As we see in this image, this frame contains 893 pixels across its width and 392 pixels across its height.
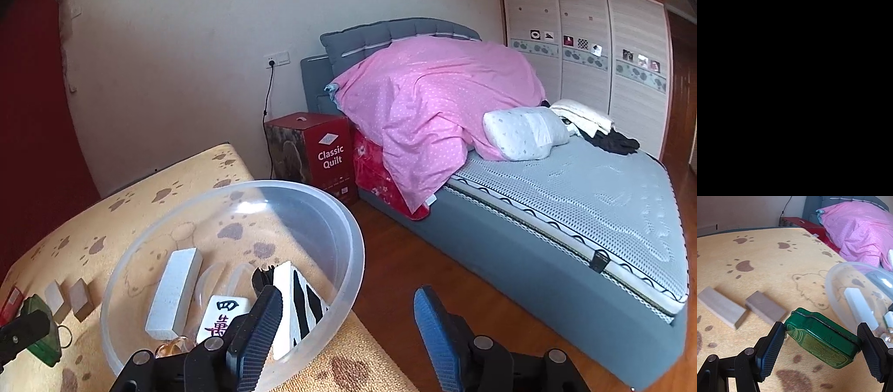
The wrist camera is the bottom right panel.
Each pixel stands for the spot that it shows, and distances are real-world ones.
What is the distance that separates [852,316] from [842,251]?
113.5cm

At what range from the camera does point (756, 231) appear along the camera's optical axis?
1.391 ft

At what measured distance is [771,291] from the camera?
0.23 metres

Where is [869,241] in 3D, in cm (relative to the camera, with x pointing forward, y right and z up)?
(97.2, 61.1, 44.7)

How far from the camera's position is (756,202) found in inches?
50.27

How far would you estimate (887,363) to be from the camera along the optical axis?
0.199 ft

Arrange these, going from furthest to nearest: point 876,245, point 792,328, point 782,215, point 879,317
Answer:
point 782,215
point 876,245
point 879,317
point 792,328

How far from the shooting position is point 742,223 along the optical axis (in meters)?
1.38

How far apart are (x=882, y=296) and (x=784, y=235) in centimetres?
35.2

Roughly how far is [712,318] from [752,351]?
13.4cm

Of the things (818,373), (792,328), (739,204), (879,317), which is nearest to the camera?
(792,328)

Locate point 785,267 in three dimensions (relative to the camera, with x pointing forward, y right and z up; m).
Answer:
(0.293, -0.022, 0.057)

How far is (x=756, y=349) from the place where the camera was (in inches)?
3.34

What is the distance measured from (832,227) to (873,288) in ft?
4.08

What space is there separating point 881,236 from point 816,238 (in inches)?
36.00

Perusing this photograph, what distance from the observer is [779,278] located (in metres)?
0.26

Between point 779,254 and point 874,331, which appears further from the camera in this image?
point 779,254

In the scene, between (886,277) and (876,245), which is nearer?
(886,277)

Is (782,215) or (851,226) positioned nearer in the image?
(851,226)

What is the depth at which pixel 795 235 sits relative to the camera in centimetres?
44.7

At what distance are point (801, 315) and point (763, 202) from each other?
65.05 inches

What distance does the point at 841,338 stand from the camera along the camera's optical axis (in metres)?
0.10

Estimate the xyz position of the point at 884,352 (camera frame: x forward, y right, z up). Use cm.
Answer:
(6.9, 5.6, -4.0)
